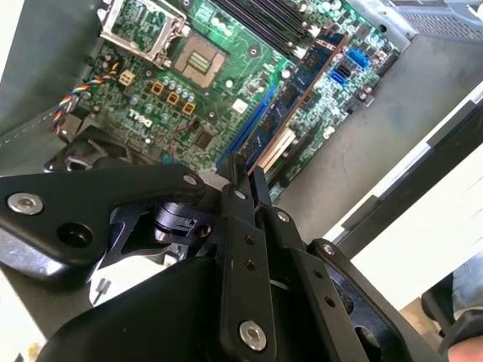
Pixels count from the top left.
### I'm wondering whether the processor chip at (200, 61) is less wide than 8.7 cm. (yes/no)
yes

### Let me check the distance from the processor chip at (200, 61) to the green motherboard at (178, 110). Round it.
Roughly 6 cm in a straight line.

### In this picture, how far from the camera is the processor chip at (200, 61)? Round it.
The processor chip at (200, 61) sits about 33 cm away.

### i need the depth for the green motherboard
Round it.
About 35 cm from the camera.

